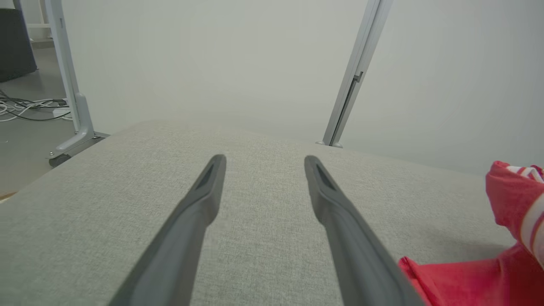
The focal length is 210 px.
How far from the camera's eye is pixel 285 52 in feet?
2.234

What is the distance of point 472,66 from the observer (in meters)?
0.636

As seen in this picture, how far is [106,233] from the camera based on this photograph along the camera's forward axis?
0.209 metres

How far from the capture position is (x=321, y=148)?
462 millimetres

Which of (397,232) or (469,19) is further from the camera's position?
(469,19)

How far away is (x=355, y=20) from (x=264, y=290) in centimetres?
71.4

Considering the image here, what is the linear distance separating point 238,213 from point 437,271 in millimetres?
225

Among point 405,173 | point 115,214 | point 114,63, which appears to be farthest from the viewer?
point 114,63

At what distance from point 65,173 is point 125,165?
78 millimetres

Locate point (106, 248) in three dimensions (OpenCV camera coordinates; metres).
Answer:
(-0.160, 0.100, 0.195)

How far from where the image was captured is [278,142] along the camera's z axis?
0.456 metres

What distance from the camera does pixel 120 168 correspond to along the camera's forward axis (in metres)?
0.303

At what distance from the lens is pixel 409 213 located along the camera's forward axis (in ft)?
0.983

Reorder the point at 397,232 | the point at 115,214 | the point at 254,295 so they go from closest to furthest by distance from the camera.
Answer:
1. the point at 254,295
2. the point at 115,214
3. the point at 397,232

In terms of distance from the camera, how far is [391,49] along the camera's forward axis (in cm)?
64.7

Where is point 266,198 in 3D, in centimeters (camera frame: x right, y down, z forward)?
(-0.6, 7.1, 28.4)

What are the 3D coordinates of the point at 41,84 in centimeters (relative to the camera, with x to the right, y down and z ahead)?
(-176.6, -47.1, 150.1)

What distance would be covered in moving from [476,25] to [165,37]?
0.987 meters

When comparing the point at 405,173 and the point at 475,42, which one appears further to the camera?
the point at 475,42

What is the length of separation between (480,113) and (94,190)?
106.6cm

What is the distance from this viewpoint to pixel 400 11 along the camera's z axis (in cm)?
59.8

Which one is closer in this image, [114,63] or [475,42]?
[475,42]

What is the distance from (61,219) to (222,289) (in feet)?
0.639
